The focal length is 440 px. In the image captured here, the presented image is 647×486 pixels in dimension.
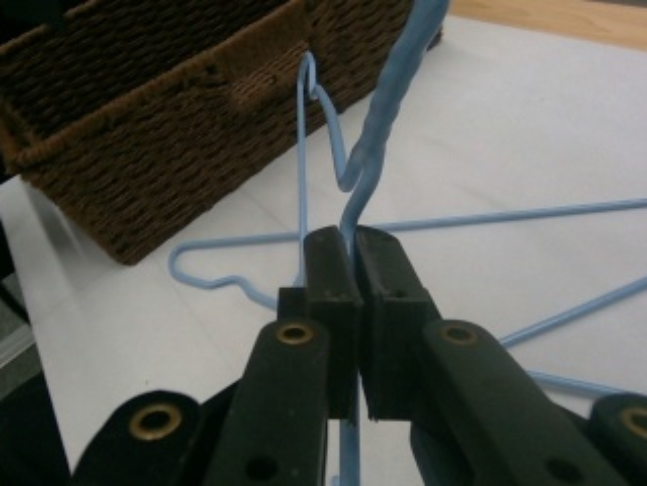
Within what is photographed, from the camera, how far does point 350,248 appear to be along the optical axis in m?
0.115

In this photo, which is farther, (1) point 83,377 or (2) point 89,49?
(2) point 89,49

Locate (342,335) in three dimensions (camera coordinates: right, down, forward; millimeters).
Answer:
(3, 16, 78)

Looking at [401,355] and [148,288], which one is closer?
[401,355]

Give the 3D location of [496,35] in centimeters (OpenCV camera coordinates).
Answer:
(16.2, -19.5, 41.7)

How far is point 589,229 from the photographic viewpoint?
0.264 meters

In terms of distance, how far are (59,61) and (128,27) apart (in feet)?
0.273

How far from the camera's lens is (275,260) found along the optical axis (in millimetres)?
313

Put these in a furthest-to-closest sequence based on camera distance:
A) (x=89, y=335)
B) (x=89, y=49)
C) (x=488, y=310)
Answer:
1. (x=89, y=49)
2. (x=89, y=335)
3. (x=488, y=310)

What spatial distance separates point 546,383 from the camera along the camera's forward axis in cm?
21.6

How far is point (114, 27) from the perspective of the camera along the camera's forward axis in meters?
0.472

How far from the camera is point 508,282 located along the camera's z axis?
0.838ft

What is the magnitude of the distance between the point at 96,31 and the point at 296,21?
271 millimetres

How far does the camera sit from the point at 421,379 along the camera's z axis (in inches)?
2.94

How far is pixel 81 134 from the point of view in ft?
0.892

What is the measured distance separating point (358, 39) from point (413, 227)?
182 mm

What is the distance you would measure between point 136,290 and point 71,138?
120 mm

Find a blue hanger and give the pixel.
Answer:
(383, 132)
